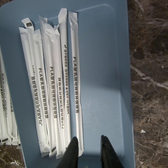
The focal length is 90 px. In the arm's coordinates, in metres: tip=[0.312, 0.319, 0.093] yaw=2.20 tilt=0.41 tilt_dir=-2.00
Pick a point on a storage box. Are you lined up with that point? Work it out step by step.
Storage box: pixel (102, 72)
Where the gripper would land: (97, 112)
Gap right in the picture ≈ 0.006 m
Gap up in the picture ≈ 0.065 m
Picture right, in the arm's axes = (cos(yaw), sin(yaw)) = (cos(2.20), sin(2.20)) = (-0.589, 0.808)
Picture up, in the arm's axes = (-sin(yaw), cos(yaw)) = (-0.808, -0.589)
Move = gap right × picture right + gap up × picture up = 0.006 × (-0.589, 0.808) + 0.065 × (-0.808, -0.589) = (-0.056, -0.033) m
Goal = tip + move = (0.312, 0.319) + (-0.056, -0.033) = (0.256, 0.286) m
Length of the move = √((-0.056)² + (-0.033)²) = 0.065 m
Lined up (within 0.02 m)? 0.065 ≥ 0.02, so no
